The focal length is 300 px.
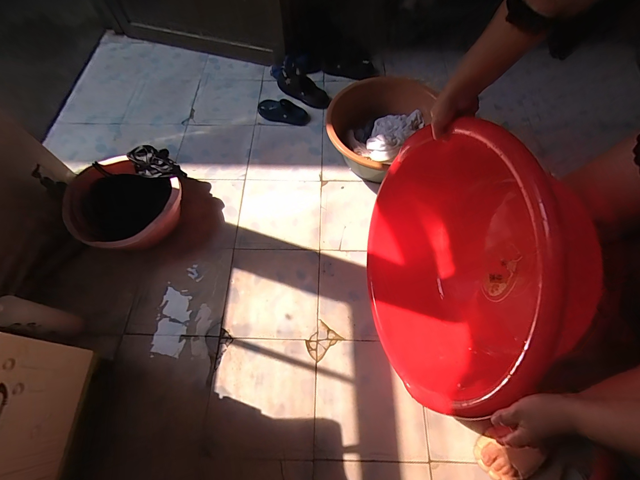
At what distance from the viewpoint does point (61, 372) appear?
27.00 inches

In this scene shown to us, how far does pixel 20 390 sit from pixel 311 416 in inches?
25.46

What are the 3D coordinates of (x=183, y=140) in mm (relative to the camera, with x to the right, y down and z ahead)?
(-579, -423, 1259)

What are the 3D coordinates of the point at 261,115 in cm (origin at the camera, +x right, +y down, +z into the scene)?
(-25.8, -54.9, 130.6)

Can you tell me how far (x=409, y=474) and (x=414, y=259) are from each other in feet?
1.837

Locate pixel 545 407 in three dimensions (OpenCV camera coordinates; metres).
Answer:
(0.281, 0.209, 0.371)

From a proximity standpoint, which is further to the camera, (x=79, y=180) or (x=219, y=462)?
(x=79, y=180)

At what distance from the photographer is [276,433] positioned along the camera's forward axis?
2.650 ft

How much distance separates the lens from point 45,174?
98.8 centimetres

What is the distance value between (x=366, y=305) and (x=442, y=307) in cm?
22.8

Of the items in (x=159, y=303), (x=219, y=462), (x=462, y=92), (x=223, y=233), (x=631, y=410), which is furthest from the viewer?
(x=223, y=233)

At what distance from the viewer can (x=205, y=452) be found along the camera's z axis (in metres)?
0.771

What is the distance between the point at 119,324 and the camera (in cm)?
95.0

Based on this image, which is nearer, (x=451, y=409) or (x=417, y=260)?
(x=451, y=409)

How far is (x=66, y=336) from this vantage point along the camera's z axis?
2.775 ft

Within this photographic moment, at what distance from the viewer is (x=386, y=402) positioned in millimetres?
837

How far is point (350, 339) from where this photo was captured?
36.12 inches

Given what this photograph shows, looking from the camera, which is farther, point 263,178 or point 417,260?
point 263,178

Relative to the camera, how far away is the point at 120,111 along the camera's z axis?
54.27 inches

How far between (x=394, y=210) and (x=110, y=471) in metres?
0.953

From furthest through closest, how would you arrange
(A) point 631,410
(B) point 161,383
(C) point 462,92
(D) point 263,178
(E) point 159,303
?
(D) point 263,178 → (E) point 159,303 → (B) point 161,383 → (C) point 462,92 → (A) point 631,410

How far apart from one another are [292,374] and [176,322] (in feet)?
1.335

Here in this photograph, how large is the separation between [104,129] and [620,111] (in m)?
2.180
